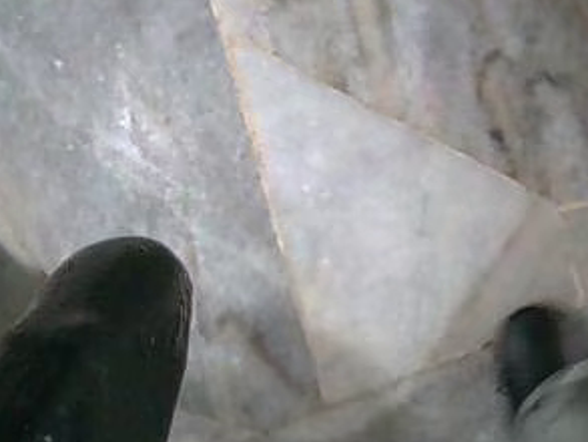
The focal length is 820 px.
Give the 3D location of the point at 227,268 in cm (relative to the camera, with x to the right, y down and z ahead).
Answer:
(-5.2, 3.9, 67.9)

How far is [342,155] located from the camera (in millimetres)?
646

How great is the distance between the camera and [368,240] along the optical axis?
646mm

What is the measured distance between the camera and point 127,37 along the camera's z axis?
688mm

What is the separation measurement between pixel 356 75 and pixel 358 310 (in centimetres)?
18.7

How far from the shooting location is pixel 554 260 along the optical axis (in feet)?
1.991

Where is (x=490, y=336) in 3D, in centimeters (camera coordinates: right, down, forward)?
(15.5, 9.1, 62.4)

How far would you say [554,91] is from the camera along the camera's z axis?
598mm

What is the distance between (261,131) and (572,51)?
251 mm

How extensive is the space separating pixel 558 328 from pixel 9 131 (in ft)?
1.592

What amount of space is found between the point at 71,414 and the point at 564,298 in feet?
1.923

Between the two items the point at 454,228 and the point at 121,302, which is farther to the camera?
the point at 454,228

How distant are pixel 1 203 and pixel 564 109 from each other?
47.9cm

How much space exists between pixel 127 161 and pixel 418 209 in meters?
0.246

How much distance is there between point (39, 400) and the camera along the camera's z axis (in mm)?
67

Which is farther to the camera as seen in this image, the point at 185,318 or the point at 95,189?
the point at 95,189

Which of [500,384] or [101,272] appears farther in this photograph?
[500,384]

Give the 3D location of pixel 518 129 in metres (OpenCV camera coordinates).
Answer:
(0.172, -0.070, 0.607)

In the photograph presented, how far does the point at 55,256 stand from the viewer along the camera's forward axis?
2.370 feet

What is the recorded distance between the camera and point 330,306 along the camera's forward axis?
65.8cm

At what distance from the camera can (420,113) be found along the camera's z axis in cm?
62.7

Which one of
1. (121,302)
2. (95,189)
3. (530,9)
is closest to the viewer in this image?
(121,302)

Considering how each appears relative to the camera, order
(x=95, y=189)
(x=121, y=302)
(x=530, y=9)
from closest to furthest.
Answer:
(x=121, y=302) < (x=530, y=9) < (x=95, y=189)
